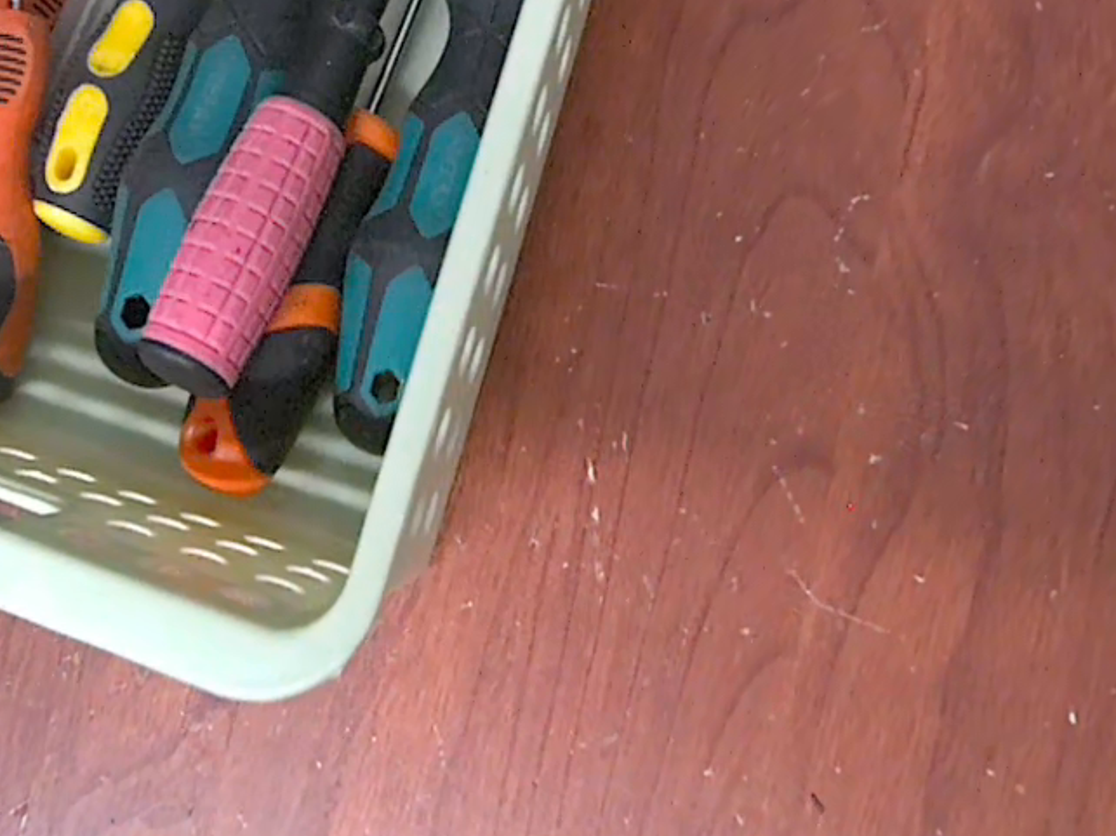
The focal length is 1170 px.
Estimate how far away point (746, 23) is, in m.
0.253
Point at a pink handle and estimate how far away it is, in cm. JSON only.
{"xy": [251, 228], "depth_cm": 22.9}
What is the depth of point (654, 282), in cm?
24.9
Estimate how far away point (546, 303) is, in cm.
25.3
